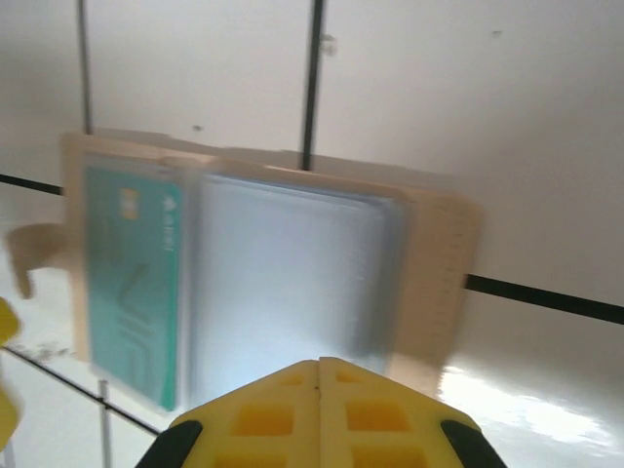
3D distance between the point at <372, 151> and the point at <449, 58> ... 28 mm
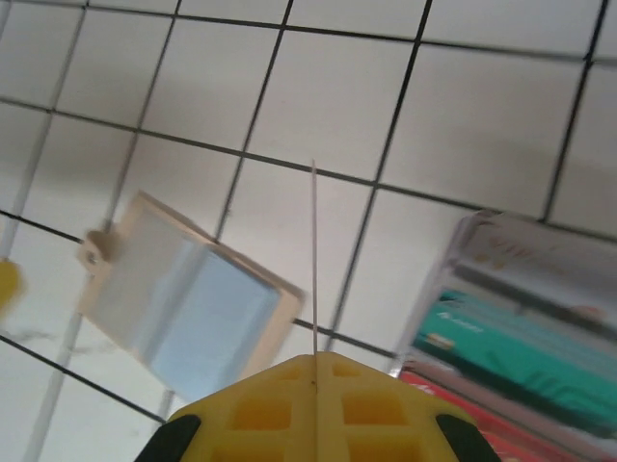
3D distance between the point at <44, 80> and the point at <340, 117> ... 283 mm
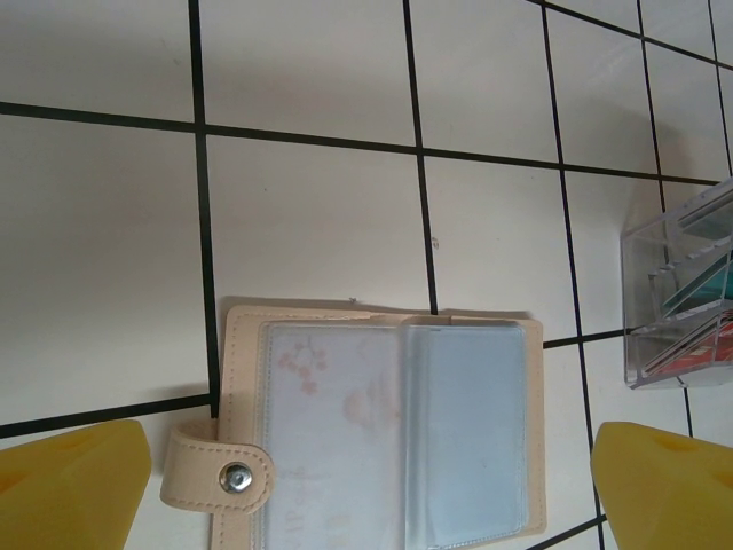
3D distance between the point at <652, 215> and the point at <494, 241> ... 144 mm
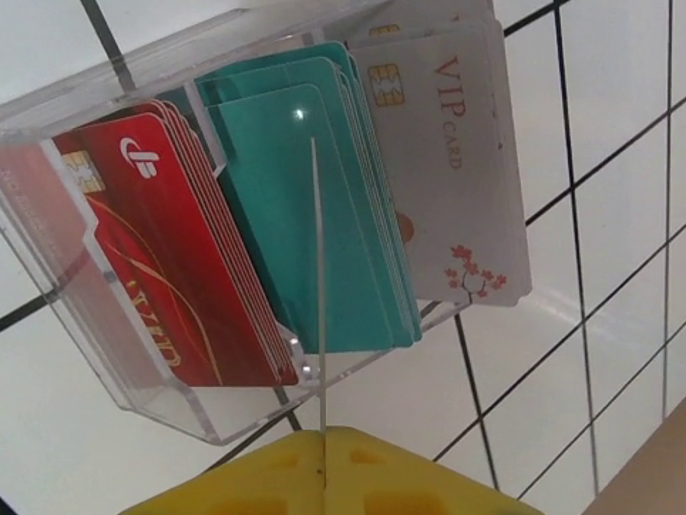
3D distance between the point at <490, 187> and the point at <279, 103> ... 69 mm
